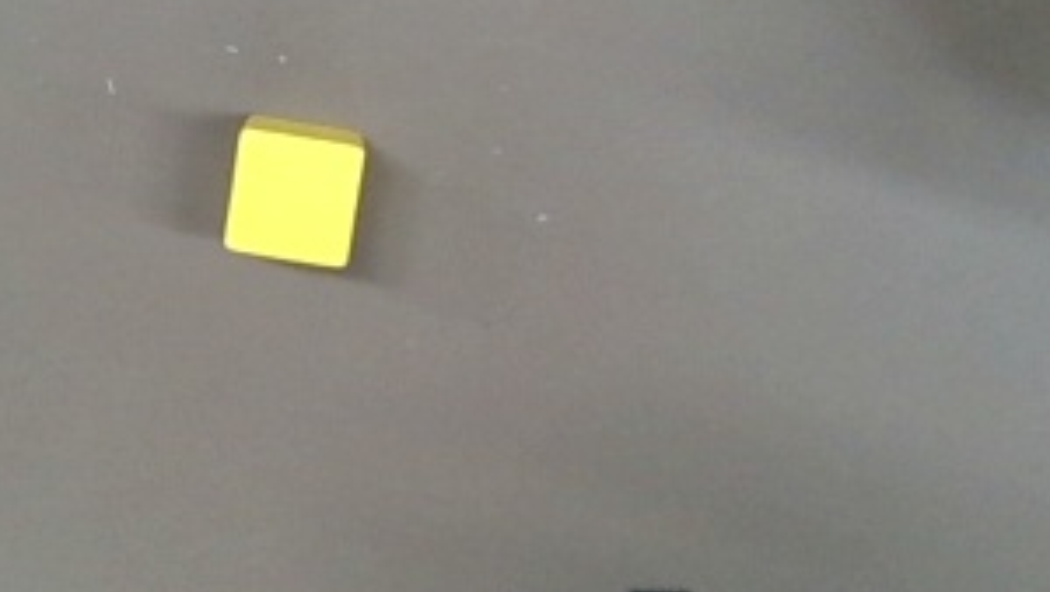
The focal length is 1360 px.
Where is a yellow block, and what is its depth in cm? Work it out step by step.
Pixel: (295, 194)
Edge pixels: (284, 261), (306, 123)
Size in pixels = sqrt((306 - 284)**2 + (261 - 123)**2) = 140 px
Real size ~ 5.6 cm
Distance = focal length * real size / size in pixels = 1360 * 5.6 / 140 = 54.4 cm
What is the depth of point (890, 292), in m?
0.588
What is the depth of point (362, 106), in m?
0.580
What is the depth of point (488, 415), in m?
0.598
